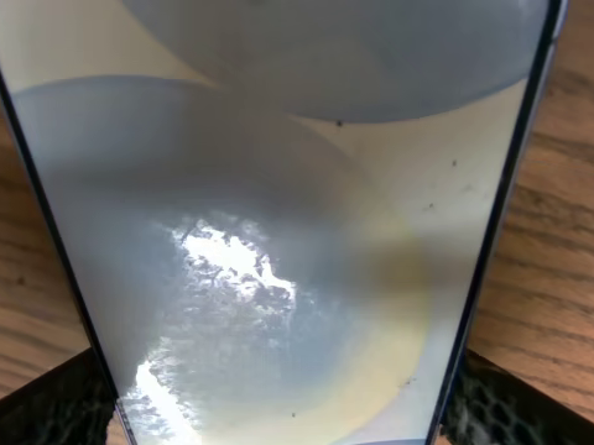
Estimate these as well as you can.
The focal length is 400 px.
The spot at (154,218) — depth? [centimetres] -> 7.3 centimetres
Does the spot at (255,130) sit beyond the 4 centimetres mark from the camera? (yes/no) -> Yes
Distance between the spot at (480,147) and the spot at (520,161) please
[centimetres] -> 0.8 centimetres
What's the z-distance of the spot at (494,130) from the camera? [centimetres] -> 6.8 centimetres
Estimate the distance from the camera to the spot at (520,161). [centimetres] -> 7.1 centimetres
